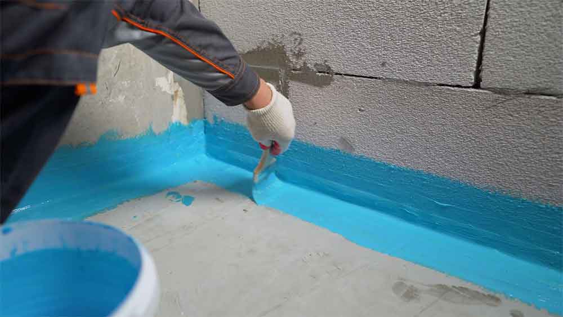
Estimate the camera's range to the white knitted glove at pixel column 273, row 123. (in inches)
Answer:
Depth: 45.7in.
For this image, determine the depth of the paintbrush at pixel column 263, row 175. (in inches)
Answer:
Around 54.6in.
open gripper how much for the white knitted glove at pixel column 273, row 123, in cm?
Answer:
The white knitted glove at pixel column 273, row 123: about 10.8cm.
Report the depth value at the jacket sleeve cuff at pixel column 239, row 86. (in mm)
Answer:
I'd estimate 1018mm.
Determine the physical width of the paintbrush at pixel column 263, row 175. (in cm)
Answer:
I'd put it at 6.2cm.
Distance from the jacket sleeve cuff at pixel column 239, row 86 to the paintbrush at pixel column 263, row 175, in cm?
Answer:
Just about 41.3cm.
